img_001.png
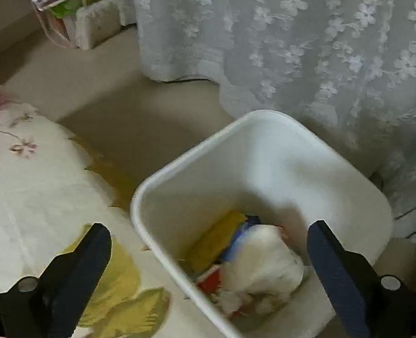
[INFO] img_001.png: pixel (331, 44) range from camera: 427 mm.
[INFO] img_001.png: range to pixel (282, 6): 361 mm.
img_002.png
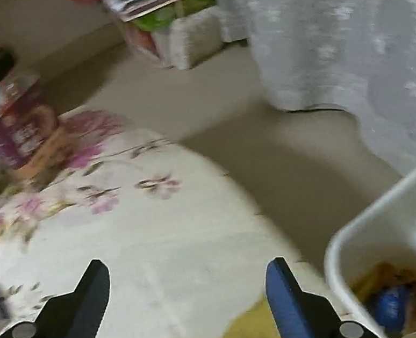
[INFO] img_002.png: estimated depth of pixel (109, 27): 1191 mm.
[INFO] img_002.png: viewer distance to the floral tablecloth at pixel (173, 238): 301 mm.
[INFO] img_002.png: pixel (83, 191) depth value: 359 mm.
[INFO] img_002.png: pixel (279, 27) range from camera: 586 mm.
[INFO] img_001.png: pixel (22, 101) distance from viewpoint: 392 mm.
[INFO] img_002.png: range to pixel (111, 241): 309 mm.
